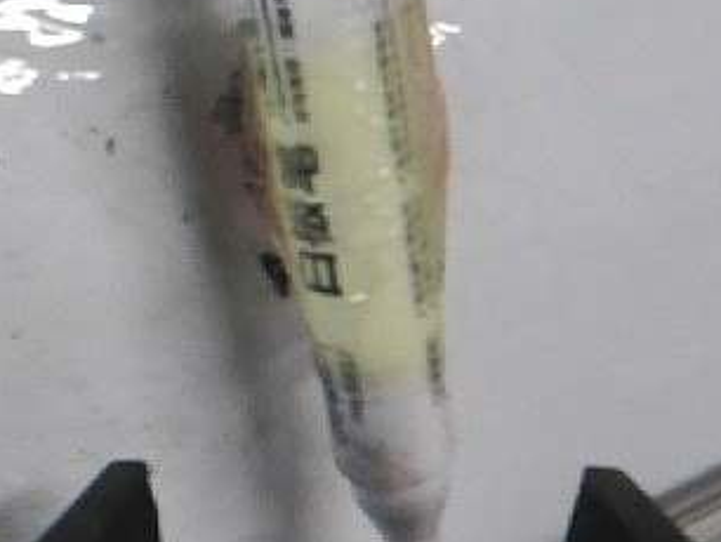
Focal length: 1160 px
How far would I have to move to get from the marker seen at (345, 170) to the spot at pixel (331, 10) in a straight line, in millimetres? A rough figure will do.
17 mm
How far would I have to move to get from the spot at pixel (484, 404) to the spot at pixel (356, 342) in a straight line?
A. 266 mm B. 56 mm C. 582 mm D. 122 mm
B
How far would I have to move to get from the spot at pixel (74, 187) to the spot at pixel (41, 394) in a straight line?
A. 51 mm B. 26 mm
B
